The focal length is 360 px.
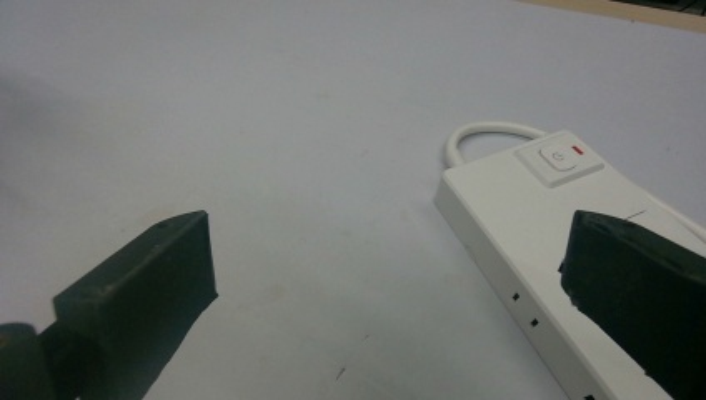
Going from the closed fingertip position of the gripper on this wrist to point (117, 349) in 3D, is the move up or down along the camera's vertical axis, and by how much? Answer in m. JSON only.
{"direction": "down", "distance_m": 0.018}

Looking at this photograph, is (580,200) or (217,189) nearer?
(580,200)

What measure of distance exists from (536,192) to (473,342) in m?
0.080

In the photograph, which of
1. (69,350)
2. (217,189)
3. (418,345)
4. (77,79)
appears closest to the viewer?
(69,350)

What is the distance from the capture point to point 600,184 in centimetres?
18.4

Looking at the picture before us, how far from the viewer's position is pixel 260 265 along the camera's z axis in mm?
188

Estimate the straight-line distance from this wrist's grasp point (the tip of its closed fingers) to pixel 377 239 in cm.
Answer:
8.5

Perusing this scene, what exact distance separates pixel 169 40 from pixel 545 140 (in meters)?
0.336

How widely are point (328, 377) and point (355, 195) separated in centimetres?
10.0

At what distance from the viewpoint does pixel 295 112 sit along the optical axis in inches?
10.47

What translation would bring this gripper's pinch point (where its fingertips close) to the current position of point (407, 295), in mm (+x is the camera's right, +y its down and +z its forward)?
(18, 40, 63)

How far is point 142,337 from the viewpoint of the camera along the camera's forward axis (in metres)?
0.064

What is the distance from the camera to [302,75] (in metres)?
0.296

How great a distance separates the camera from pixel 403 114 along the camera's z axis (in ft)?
0.857

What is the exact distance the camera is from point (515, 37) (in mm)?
323

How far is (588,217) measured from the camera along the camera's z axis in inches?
3.26

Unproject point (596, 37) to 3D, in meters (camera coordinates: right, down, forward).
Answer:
(0.217, -0.144, 0.319)

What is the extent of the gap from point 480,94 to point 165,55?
10.81 inches

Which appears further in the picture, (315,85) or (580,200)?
(315,85)

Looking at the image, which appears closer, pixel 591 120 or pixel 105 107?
pixel 591 120

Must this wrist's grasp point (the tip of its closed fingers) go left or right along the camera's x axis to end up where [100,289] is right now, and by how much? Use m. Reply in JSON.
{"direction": "left", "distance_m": 0.049}

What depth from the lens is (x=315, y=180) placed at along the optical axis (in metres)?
0.224

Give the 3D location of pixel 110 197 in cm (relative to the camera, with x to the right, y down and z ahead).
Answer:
(-14.8, -0.1, 22.0)

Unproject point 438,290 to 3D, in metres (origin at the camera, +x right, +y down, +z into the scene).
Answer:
(0.042, 0.044, 0.177)

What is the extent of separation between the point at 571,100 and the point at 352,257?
0.206 meters

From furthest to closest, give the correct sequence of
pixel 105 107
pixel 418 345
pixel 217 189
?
pixel 105 107, pixel 217 189, pixel 418 345
